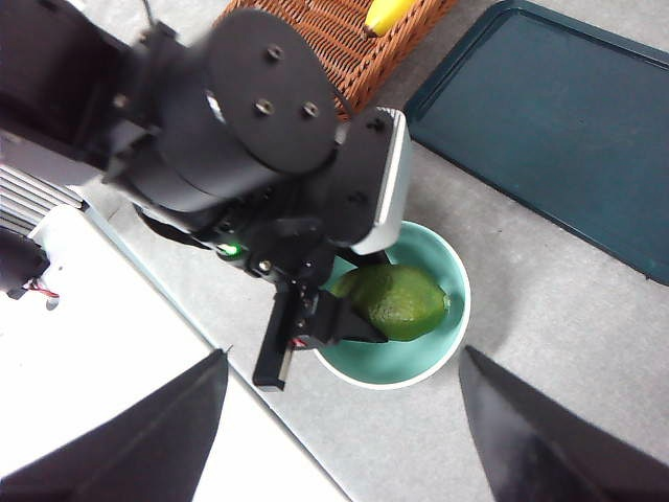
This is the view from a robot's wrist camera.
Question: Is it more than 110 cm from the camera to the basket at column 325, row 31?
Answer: no

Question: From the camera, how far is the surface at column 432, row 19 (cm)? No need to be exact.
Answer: 44 cm

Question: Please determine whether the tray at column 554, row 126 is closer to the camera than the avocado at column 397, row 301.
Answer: no

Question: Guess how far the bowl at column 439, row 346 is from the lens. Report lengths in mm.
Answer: 323 mm

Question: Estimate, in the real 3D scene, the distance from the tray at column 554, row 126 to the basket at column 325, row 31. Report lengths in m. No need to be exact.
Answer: 0.25 m

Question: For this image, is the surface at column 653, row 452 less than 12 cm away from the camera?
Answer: no

